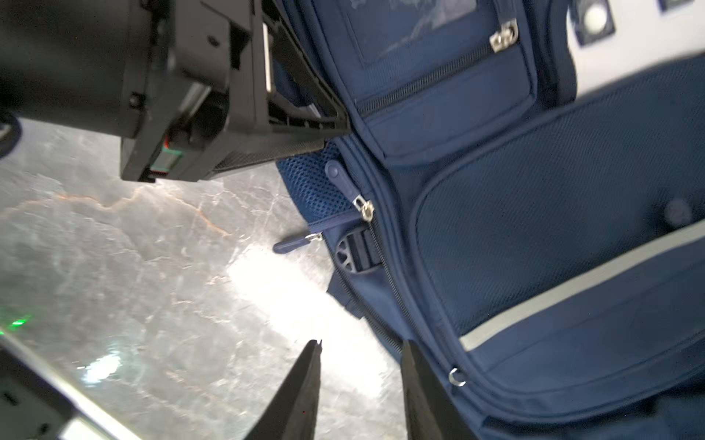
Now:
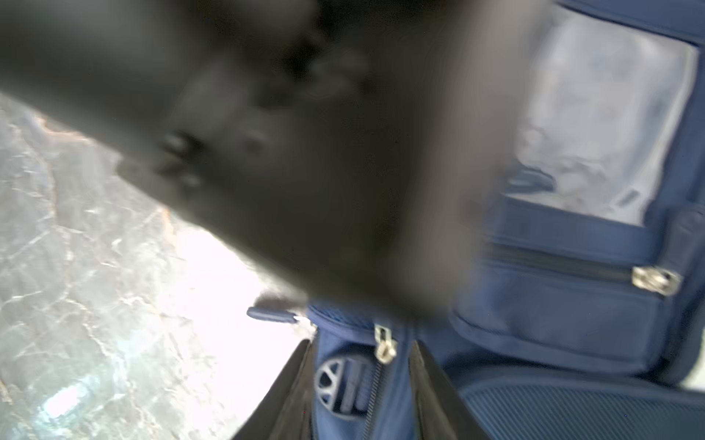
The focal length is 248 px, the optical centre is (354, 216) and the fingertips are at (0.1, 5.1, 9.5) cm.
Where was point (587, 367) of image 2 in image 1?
[496, 129]
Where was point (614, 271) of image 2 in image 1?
[478, 51]
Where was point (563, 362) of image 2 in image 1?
[477, 136]
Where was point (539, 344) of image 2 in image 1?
[457, 137]
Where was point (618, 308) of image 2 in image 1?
[496, 73]
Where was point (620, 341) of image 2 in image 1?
[510, 94]
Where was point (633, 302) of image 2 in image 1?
[504, 61]
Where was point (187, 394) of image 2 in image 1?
[276, 319]
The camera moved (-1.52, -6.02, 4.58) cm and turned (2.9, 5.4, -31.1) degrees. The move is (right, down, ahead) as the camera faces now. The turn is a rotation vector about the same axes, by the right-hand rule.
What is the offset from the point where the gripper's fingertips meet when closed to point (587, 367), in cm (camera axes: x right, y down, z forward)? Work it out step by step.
Match in image 1: (496, 129)
Lens distortion: small, but non-square pixels can throw off triangulation
Estimated depth ≈ 12.6 cm
Right of the camera ≈ 11.9 cm
Down from the camera ≈ 7.3 cm
From the fingertips = (right, down, depth) - fingertips = (11.9, 7.3, 12.6) - (0.1, 5.1, 9.5) = (11.8, 2.2, 3.1) cm
Between the fingers? no
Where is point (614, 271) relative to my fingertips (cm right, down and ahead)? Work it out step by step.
Match in image 1: (478, 51)
Lens distortion: small, but non-square pixels can throw off triangulation
Estimated depth ≈ 13.0 cm
Right of the camera ≈ 13.7 cm
Down from the camera ≈ 2.7 cm
From the fingertips = (right, down, depth) - fingertips = (13.7, 2.7, 13.0) - (0.1, 5.1, 9.5) = (13.6, -2.4, 3.5) cm
Between the fingers? no
